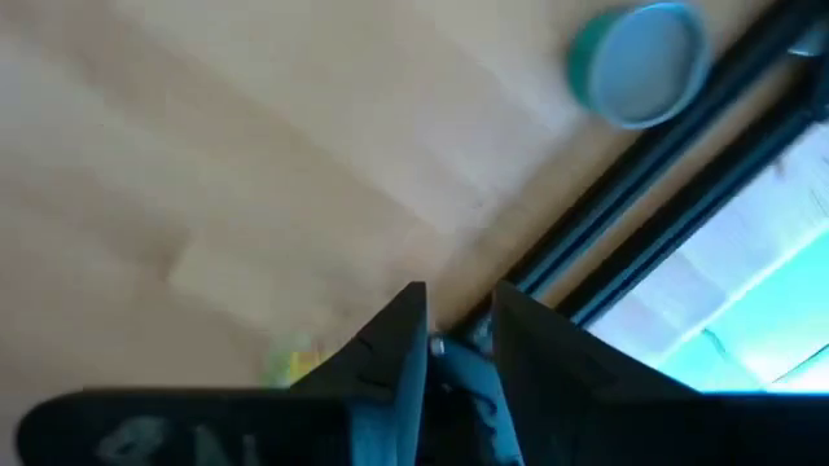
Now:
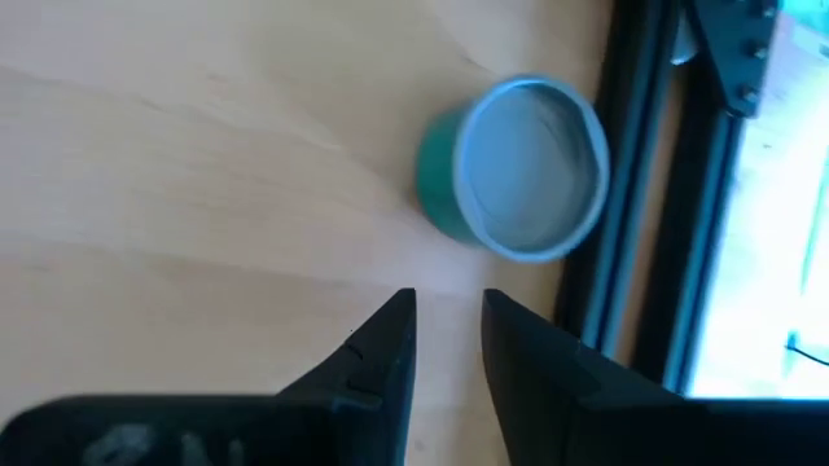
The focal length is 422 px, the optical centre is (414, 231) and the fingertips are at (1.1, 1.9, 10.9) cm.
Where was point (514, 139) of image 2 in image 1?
[647, 44]
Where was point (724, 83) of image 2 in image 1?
[817, 89]
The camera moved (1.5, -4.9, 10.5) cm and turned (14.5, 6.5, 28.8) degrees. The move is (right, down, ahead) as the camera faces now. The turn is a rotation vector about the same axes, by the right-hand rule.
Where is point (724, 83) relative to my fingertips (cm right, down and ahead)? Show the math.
In image 1: (817, 89)
Lens distortion: small
Corrected for the turn = (817, 89) rotated by (-14.5, -6.5, -28.8) degrees = (633, 69)
Parallax in x = 633 - 724 = -91 px
Pixels from centre = 633 - 414 = 219 px
Depth = (focal length · move right - pixels from centre · move ahead) / parallax = (422 · 1.5 - 219 · 10.5) / (-91) = (633 - 2299.5) / (-91) = -1666.5 / (-91) = 18.3 cm
Right of the camera ≈ 13.6 cm
Down from the camera ≈ -6.5 cm
Offset = (right, down, depth) - fingertips = (13.6, -6.5, 18.3) - (1.1, 1.9, 10.9) = (12.5, -8.4, 7.4) cm
Between the fingers? no
